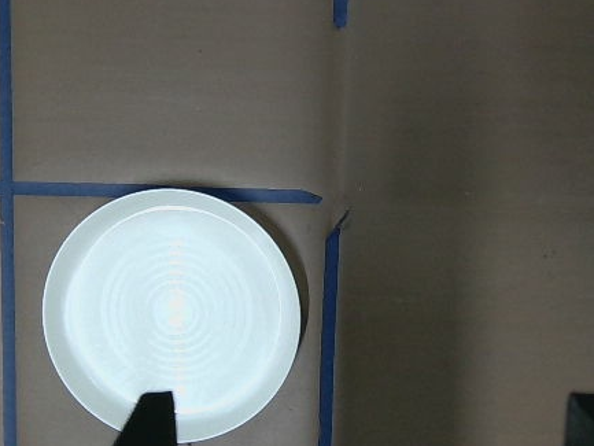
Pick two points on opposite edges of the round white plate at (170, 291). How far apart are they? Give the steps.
Real span ≈ 18.1 cm
Opposite edges: (45, 287), (297, 339)
Apparent span = √((297 - 45)² + (339 - 287)²) = 257 px
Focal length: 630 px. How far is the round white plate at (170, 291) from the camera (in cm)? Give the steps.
Distance from the camera = focal length × real span / apparent span = 630 × 18.1 / 257 = 44.4 cm
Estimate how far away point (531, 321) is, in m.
0.46
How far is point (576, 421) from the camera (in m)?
0.13
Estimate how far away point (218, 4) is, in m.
0.44
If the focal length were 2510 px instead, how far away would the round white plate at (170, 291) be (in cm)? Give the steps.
Distance from the camera = focal length × real span / apparent span = 2510 × 18.1 / 257 = 176.8 cm
